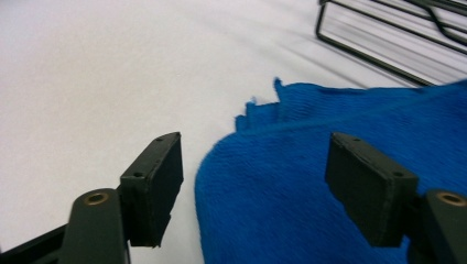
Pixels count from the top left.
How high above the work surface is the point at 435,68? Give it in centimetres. Approximately 0.0 cm.
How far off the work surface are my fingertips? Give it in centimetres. Approximately 3.4 cm.
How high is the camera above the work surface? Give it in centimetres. Approximately 13.4 cm.
